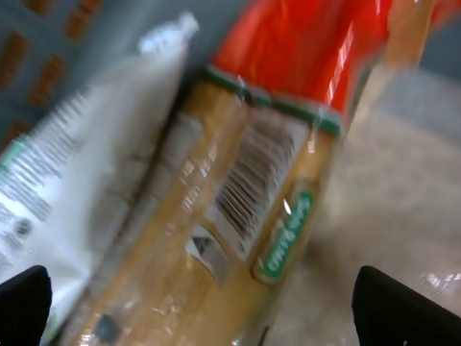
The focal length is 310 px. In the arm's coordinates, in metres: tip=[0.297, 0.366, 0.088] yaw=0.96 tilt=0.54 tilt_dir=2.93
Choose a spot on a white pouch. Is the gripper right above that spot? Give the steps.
White pouch: pixel (54, 207)
Spot straight below the gripper: (204, 270)
Offset right in the image ≈ -0.061 m
Offset up in the image ≈ 0.021 m
Image right, in the arm's axes = (cos(yaw), sin(yaw)) = (cos(0.96), sin(0.96)) = (0.574, 0.819)
Image up, in the arm's axes = (-sin(yaw), cos(yaw)) = (-0.819, 0.574)
Move = offset right · image right + offset up · image up = -0.061 · (0.574, 0.819) + 0.021 · (-0.819, 0.574) = (-0.052, -0.038) m
Target = tip + move = (0.297, 0.366) + (-0.052, -0.038) = (0.245, 0.328) m
Length of the move = √((-0.052)² + (-0.038)²) = 0.064 m
Lined up (within 0.02 m)? 0.064 ≥ 0.02, so no
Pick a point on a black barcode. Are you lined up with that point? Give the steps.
Black barcode: pixel (256, 176)
Spot straight below the gripper: (204, 270)
Offset right in the image ≈ 0.018 m
Offset up in the image ≈ 0.034 m
Image right, in the arm's axes = (cos(yaw), sin(yaw)) = (cos(0.96), sin(0.96)) = (0.574, 0.819)
Image up, in the arm's axes = (-sin(yaw), cos(yaw)) = (-0.819, 0.574)
Move = offset right · image right + offset up · image up = 0.018 · (0.574, 0.819) + 0.034 · (-0.819, 0.574) = (-0.018, 0.034) m
Target = tip + move = (0.297, 0.366) + (-0.018, 0.034) = (0.279, 0.400) m
Length of the move = √((-0.018)² + 0.034²) = 0.038 m
Lined up (within 0.02 m)? 0.038 ≥ 0.02, so no
